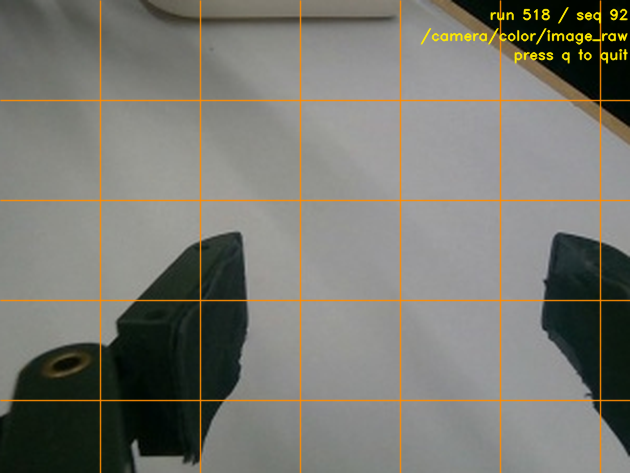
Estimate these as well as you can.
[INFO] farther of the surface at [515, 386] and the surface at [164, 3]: the surface at [164, 3]
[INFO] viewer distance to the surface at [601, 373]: 75 mm
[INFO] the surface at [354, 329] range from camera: 182 mm
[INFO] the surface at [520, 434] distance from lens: 166 mm
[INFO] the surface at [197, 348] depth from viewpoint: 72 mm
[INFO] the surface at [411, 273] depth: 210 mm
